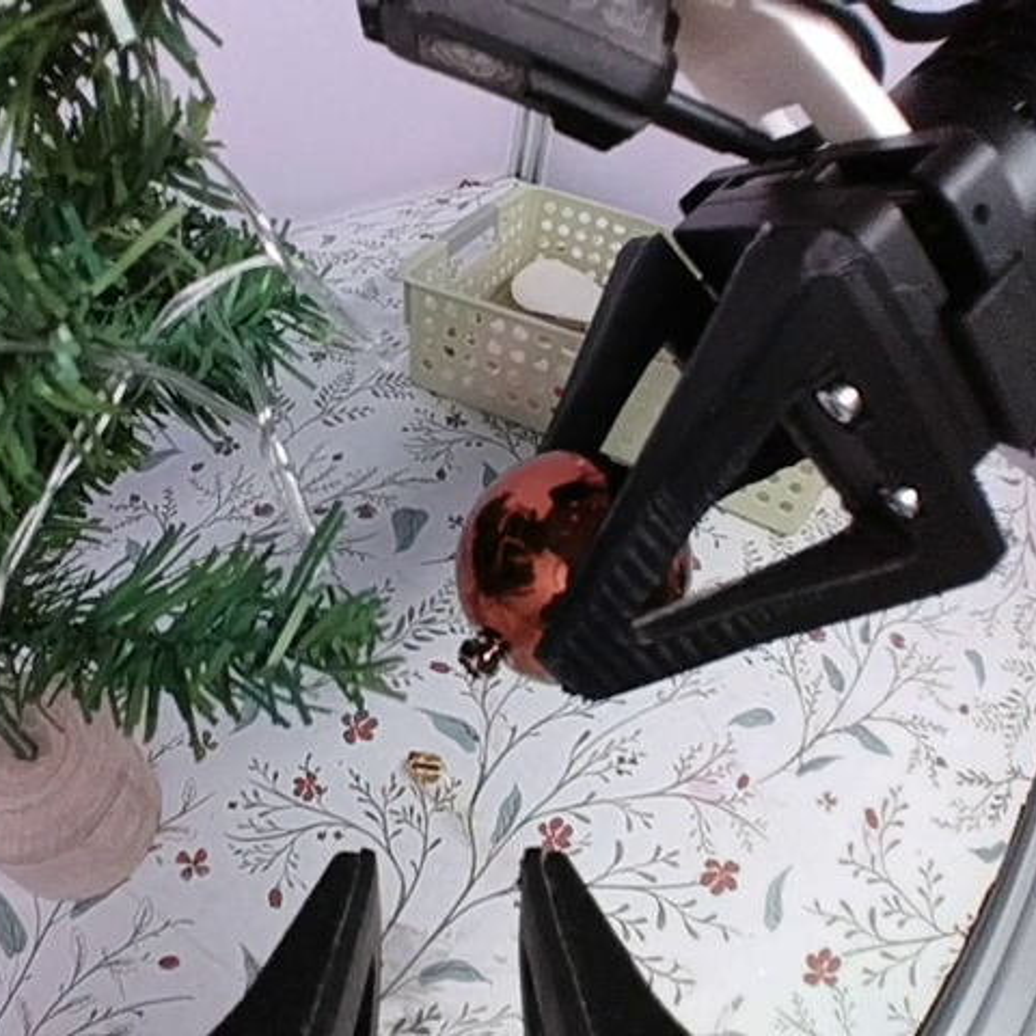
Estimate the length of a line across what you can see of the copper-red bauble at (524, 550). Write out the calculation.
True span ≈ 4.5 cm
Endpoints: (480, 675), (560, 451)
Span in the image = sqrt((560 - 480)^2 + (675 - 451)^2) = 238 px
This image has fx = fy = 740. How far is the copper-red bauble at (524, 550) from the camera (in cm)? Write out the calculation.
Distance from the camera = focal length * true span / span in the image = 740 * 4.5 / 238 = 14.0 cm
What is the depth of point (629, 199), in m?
0.76
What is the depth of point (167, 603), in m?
0.13
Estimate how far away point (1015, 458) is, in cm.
52.0
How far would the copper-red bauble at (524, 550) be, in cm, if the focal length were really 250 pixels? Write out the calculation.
Distance from the camera = focal length * true span / span in the image = 250 * 4.5 / 238 = 4.7 cm
